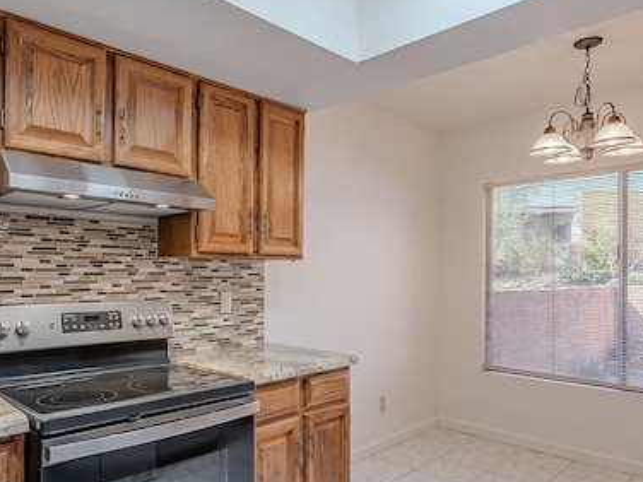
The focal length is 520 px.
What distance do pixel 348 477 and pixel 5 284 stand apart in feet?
5.62

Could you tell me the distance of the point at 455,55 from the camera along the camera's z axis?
6.93 ft

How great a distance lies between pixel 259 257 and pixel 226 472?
3.37 ft

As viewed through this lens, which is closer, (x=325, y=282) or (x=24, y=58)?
(x=24, y=58)

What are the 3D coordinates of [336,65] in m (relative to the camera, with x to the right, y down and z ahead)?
(0.05, -0.71, 2.17)

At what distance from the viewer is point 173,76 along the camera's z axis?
2.12 meters

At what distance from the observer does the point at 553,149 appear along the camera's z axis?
2.77 metres

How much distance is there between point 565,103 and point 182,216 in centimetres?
291

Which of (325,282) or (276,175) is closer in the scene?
(276,175)

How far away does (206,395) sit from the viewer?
5.62ft

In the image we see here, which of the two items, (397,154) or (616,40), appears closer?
(616,40)

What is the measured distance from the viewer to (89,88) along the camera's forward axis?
185cm

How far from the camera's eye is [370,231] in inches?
149

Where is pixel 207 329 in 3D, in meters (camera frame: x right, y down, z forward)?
(-0.57, 0.44, 2.54)

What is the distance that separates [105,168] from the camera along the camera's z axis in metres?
1.83

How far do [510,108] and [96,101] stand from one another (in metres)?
3.03

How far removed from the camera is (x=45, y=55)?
173 centimetres

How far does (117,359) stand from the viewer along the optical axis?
2.08 metres

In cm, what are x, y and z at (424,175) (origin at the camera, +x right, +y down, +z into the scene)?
(82, -53, 437)

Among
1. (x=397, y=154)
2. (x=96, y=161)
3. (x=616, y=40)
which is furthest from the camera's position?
(x=397, y=154)

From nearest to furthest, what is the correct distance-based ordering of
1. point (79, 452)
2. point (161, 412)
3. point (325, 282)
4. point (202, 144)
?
point (79, 452) → point (161, 412) → point (202, 144) → point (325, 282)

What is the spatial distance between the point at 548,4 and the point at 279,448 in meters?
1.84

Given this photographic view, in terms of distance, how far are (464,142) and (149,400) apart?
360cm
